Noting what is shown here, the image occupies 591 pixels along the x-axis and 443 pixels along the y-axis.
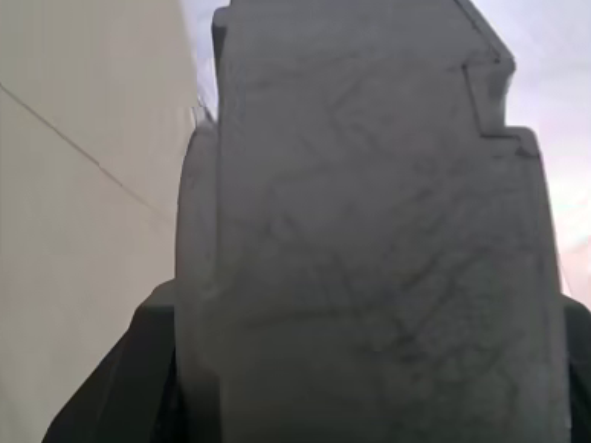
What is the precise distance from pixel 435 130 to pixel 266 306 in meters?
0.026

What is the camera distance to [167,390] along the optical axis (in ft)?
0.217

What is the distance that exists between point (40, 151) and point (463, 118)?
7.61 inches

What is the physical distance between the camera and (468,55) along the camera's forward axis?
70 millimetres

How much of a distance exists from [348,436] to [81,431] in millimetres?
29

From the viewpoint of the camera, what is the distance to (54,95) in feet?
0.802

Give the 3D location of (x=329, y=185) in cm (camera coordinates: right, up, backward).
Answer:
(0.3, 0.4, -6.1)

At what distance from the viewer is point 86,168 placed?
0.259m

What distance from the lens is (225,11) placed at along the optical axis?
0.081 meters

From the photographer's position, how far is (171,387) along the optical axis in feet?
0.222

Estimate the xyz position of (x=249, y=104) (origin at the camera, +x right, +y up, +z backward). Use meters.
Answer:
(-0.005, 0.013, -0.066)

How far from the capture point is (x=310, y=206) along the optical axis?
6.0 cm

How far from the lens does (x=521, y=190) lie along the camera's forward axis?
6.2 centimetres

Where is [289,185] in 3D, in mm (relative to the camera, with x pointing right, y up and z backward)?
(-1, 4, -61)

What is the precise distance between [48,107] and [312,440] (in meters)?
0.217

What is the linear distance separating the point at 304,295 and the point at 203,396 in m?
0.018

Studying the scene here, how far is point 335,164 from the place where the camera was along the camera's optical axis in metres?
0.062
